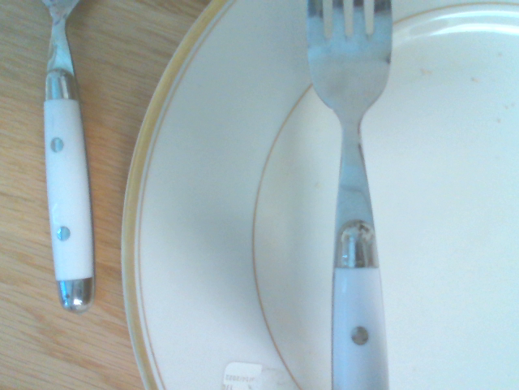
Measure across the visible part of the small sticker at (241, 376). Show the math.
Real span ≈ 1.4 cm
Endpoints: (224, 376), (259, 376)
Span in the image = 259 - 224 = 35 px
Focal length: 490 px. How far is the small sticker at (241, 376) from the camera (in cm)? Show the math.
Depth = focal length × real span / span in the image = 490 × 1.4 / 35 = 19.6 cm
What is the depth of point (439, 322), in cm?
19.1
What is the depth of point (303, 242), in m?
0.19
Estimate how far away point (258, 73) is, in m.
0.18
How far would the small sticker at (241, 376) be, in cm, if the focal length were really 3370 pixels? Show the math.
Depth = focal length × real span / span in the image = 3370 × 1.4 / 35 = 134.8 cm
